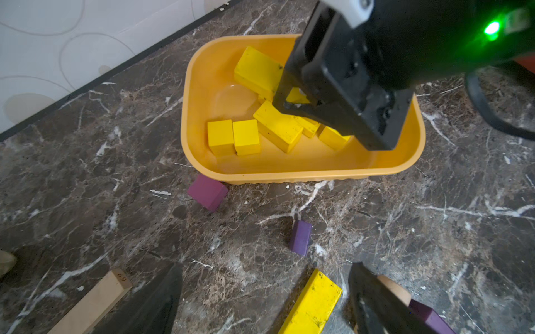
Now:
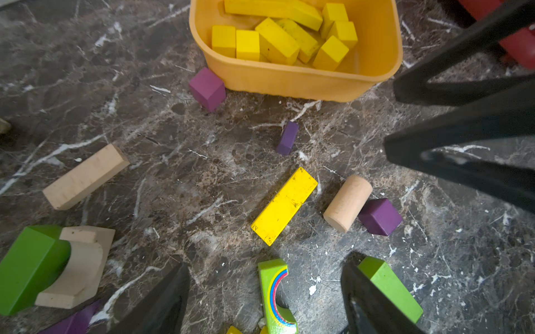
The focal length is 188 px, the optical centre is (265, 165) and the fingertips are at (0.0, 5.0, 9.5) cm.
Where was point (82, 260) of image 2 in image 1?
out of view
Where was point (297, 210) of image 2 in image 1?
[321, 328]
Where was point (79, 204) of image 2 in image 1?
out of view
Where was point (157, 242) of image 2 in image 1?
out of view
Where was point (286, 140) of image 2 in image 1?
[299, 243]
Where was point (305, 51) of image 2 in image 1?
[308, 128]
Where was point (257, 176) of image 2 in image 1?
[270, 283]
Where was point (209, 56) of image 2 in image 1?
[205, 172]
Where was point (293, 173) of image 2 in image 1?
[311, 277]
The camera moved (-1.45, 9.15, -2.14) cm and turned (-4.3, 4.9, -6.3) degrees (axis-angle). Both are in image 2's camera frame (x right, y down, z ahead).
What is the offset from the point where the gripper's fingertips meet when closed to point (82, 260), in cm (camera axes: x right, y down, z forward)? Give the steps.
Same point in image 1: out of view, so can't triangulate
Depth ≈ 18.2 cm
Right of the camera ≈ -17.8 cm
Down from the camera ≈ 8.7 cm
From the fingertips = (right, down, depth) - fingertips = (-17.8, 8.7, 18.2) - (0.0, 5.0, 9.5) = (-17.8, 3.7, 8.7) cm
If I closed now, would that point be between the fingertips? no
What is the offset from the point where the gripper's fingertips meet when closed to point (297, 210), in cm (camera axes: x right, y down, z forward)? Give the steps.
Same point in image 1: (321, 328)
Lens distortion: small
Corrected for the turn = (321, 328) rotated by (4.3, -4.9, 6.3) degrees = (285, 306)
Parallax in y = 306 - 210 = 96 px
Pixels from centre = 306 - 165 = 141 px
Depth = (focal length · move down - pixels from centre · move ahead) / parallax = (188 · 9.15 - 141 · (-2.14)) / 96 = (1720.2 - (-301.74)) / 96 = 2021.94 / 96 = 21.1 cm
Right of the camera ≈ 3.6 cm
Down from the camera ≈ 4.6 cm
From the fingertips = (right, down, depth) - fingertips = (3.6, 4.6, 21.1) - (0.0, 5.0, 9.5) = (3.6, -0.4, 11.6) cm
If I closed now, would that point be between the fingertips? no
